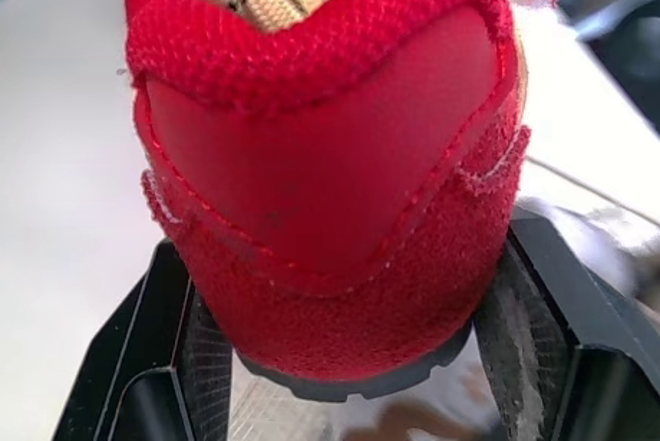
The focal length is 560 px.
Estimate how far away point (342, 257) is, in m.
0.060
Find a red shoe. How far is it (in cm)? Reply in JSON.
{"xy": [336, 154], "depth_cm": 5.5}
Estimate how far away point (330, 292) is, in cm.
6.3
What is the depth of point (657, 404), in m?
0.060
